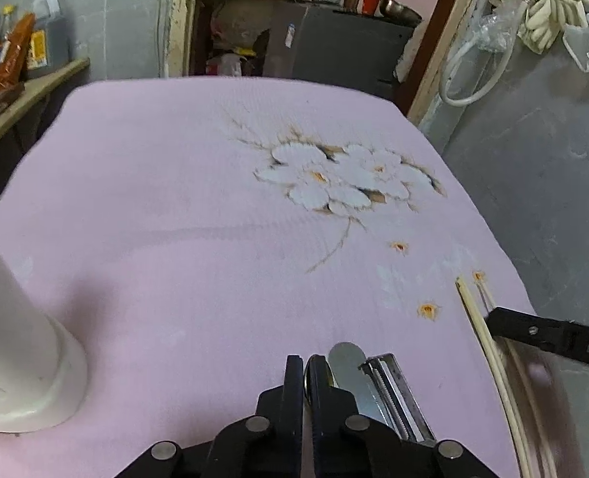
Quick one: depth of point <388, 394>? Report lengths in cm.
13.0 cm
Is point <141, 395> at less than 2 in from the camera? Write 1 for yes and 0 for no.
0
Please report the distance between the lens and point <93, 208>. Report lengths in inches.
7.3 in
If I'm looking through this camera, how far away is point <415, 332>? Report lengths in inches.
6.2 in
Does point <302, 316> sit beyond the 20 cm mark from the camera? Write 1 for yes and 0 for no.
0
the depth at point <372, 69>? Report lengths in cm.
105.0 cm
